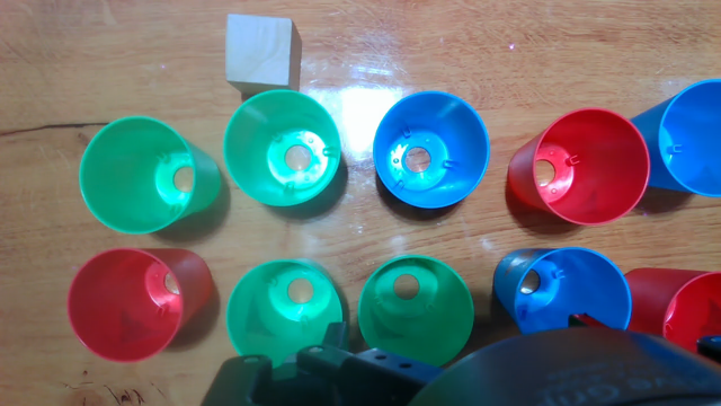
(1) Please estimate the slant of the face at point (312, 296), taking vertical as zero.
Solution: 84°
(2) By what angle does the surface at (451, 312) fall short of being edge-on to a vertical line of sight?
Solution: 7°
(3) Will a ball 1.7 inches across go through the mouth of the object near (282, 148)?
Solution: yep
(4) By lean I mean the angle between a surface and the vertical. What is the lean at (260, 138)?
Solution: 7°
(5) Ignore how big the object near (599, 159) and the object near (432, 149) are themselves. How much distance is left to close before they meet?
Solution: 1.1 inches
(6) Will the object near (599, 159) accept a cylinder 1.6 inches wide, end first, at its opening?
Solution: yep
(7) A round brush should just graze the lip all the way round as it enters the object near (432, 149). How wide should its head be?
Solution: 2.7 inches
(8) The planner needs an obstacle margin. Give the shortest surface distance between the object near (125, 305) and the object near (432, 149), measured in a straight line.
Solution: 6.0 inches
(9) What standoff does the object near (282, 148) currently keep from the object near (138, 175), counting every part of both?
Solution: 0.9 inches
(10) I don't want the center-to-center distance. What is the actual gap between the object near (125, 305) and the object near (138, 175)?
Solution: 0.4 inches
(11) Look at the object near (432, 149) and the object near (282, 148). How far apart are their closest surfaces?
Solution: 1.0 inches
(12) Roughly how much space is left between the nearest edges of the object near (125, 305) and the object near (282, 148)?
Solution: 2.7 inches
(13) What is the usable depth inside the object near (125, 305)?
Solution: 3.7 inches
